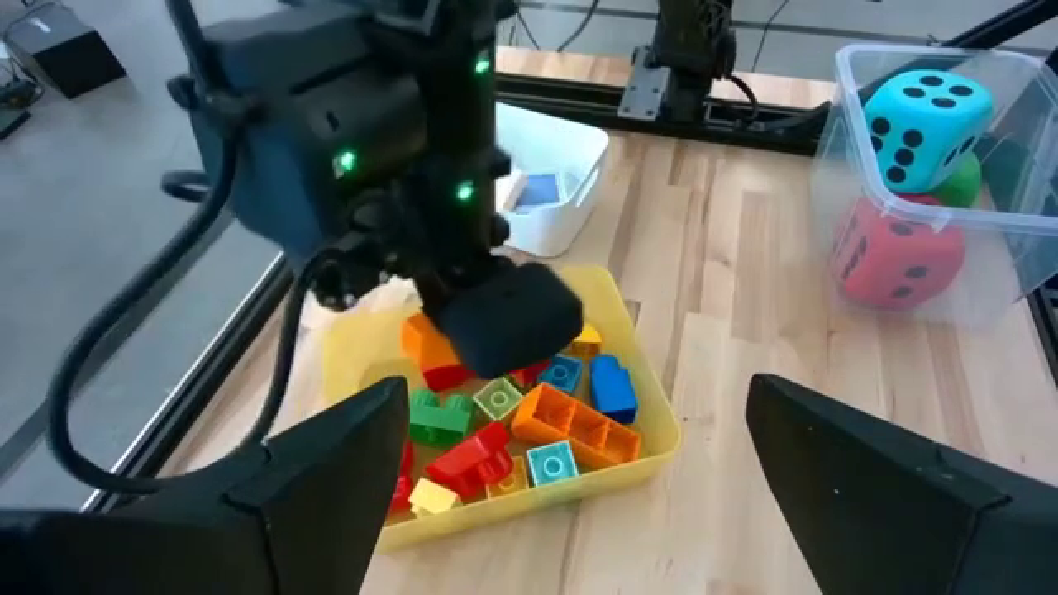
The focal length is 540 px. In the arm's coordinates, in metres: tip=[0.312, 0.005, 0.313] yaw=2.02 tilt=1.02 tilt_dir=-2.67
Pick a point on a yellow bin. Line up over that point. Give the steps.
Yellow bin: pixel (652, 433)
Spot straight below the gripper: below the image
Gap right in the image ≈ 0.072 m
Gap up in the image ≈ 0.129 m
Image right, in the arm's axes = (cos(yaw), sin(yaw)) = (cos(2.02), sin(2.02)) = (-0.434, 0.901)
Image up, in the arm's axes = (-sin(yaw), cos(yaw)) = (-0.901, -0.434)
Move = gap right × image right + gap up × image up = 0.072 × (-0.434, 0.901) + 0.129 × (-0.901, -0.434) = (-0.147, 0.009) m
New position = tip + move = (0.312, 0.005) + (-0.147, 0.009) = (0.165, 0.014) m
Distance to move = √((-0.147)² + 0.009²) = 0.147 m
Already lined up (within 0.02 m)? 0.147 ≥ 0.02, so no
